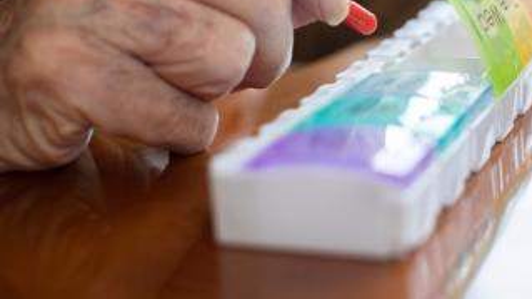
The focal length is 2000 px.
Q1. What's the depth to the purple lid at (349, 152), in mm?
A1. Close to 606mm.

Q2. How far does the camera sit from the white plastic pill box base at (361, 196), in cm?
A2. 59.1cm, roughly.

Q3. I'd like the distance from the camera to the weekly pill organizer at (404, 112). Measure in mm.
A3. 648mm or so.

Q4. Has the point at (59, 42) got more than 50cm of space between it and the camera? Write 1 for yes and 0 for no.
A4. 1

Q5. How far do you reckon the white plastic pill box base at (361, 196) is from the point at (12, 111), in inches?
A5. 6.0in or so.

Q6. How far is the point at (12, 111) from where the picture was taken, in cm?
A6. I'd say 68.1cm.

